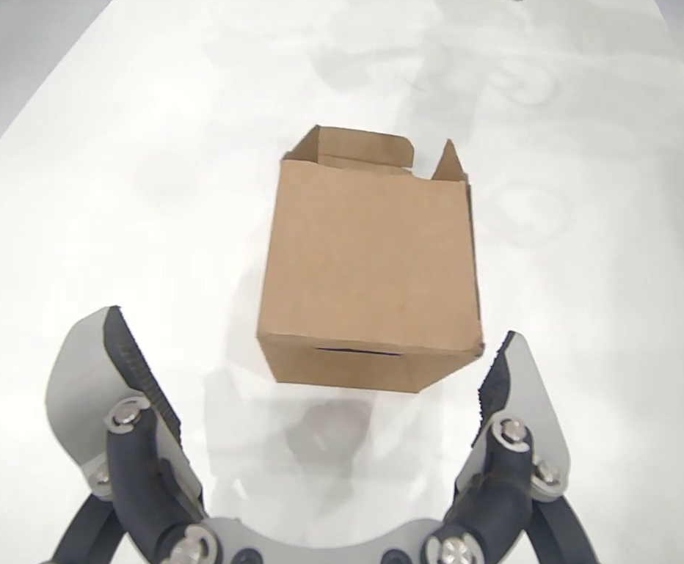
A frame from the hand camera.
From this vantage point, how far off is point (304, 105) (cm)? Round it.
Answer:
29 centimeters, roughly.
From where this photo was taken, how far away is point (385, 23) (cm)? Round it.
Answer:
35 centimeters.
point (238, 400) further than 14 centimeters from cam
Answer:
Yes
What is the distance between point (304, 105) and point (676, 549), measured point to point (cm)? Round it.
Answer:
The distance is about 38 centimeters.
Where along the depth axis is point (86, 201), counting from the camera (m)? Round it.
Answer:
0.23 meters.
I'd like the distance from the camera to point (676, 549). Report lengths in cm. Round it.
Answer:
The camera is 17 centimeters from point (676, 549).
